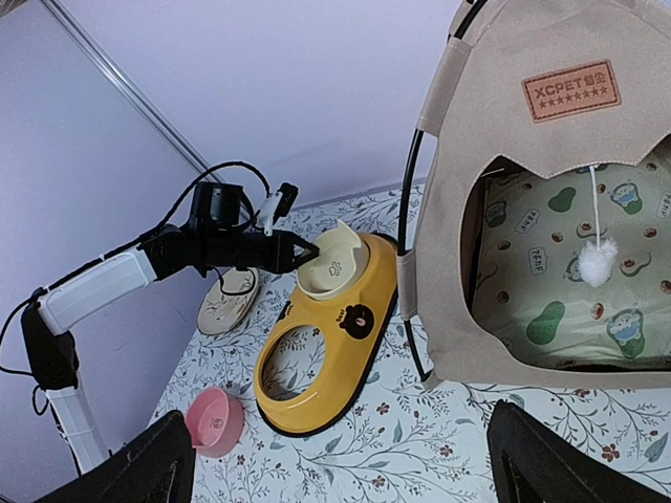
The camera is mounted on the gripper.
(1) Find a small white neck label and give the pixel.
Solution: This image doesn't seem to have a small white neck label in it.
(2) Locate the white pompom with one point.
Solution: (596, 260)
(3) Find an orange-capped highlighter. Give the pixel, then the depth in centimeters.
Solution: I'd need a view that shows the orange-capped highlighter, and this one doesn't.
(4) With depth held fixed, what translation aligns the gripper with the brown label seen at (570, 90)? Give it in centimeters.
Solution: Right: 15.2 cm; up: 10.3 cm.
